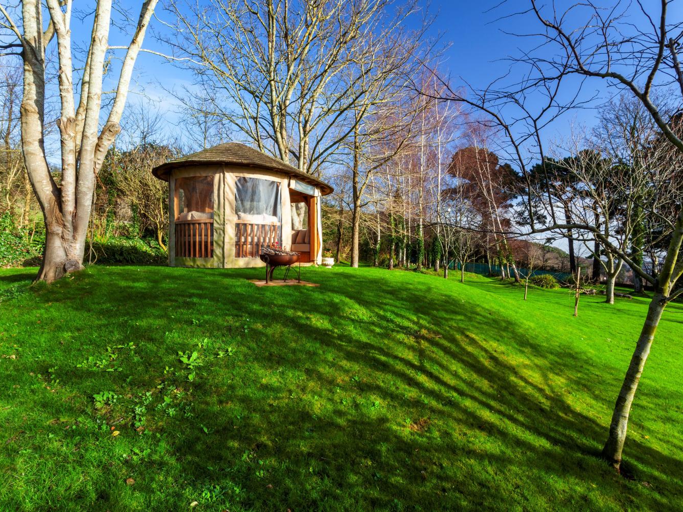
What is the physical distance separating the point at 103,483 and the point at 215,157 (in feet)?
30.6

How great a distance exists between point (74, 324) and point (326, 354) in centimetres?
367

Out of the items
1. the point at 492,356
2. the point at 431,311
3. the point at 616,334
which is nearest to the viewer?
the point at 492,356

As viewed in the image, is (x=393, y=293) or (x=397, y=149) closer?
(x=393, y=293)

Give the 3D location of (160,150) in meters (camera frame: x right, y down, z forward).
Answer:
(-11.68, -6.77, 20.33)

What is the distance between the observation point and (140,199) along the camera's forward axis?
17.3 metres

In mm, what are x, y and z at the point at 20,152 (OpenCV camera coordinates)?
(-14194, -4558, 13895)

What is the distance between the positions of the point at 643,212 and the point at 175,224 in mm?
19686

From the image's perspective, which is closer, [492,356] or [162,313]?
[162,313]

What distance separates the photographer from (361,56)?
573 inches

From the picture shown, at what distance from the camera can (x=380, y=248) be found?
101 ft

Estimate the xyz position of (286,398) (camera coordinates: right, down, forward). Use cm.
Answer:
(-64, 165, 367)

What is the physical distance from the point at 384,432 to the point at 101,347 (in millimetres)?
3700

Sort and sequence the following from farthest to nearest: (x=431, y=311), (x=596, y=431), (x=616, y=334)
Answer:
(x=616, y=334)
(x=431, y=311)
(x=596, y=431)

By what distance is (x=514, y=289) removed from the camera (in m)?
21.2

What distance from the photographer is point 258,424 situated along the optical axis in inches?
127

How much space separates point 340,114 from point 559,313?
13.0 metres

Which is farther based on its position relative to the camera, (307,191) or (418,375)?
(307,191)

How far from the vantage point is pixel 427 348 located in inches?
216

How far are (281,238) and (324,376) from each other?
7611mm

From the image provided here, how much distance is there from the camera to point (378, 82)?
48.5 ft

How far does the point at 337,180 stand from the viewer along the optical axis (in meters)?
28.2

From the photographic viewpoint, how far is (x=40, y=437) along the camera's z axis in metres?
2.69
